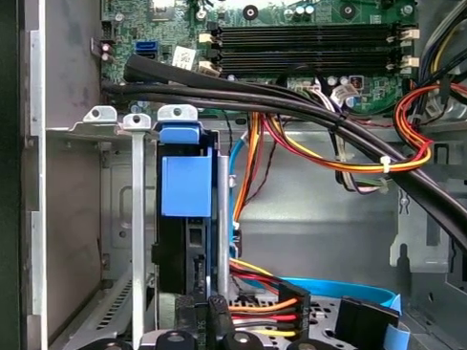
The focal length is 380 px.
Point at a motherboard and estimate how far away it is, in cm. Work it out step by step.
Pixel: (245, 4)
Opposite edges: (102, 21), (416, 21)
Apparent span = 416 - 102 = 314 px
True span ≈ 24.5 cm
Depth = focal length · true span / apparent span = 380 · 24.5 / 314 = 29.6 cm
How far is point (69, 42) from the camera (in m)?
0.249
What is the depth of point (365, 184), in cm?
26.8
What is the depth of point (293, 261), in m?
0.313
